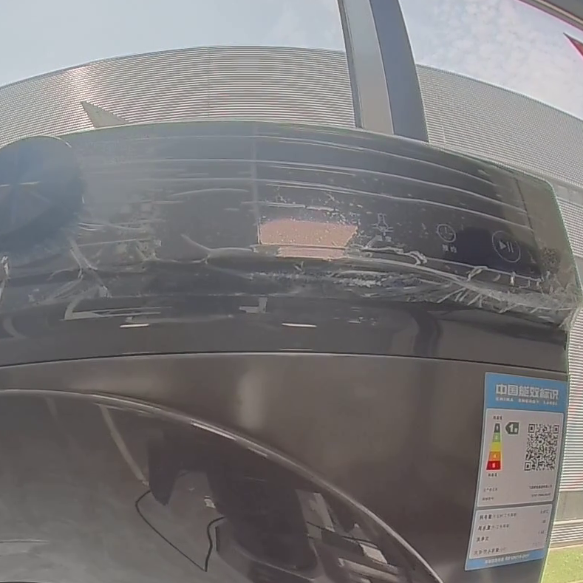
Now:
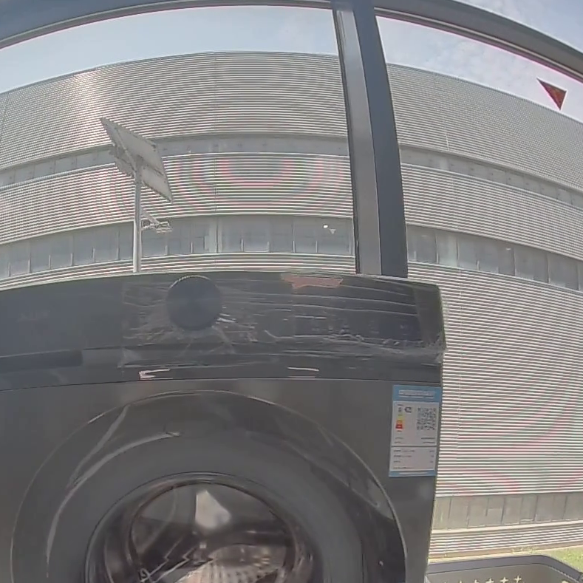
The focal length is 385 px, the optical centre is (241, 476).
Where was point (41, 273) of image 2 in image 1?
out of view
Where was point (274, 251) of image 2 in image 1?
hidden
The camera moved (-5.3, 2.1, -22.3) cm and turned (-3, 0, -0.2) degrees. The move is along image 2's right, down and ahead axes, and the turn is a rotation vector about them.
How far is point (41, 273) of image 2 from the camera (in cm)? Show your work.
Match in image 1: out of view, so can't triangulate
Depth: about 91.7 cm
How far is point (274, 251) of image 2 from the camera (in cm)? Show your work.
Match in image 1: hidden, so can't triangulate
Depth: about 90.0 cm
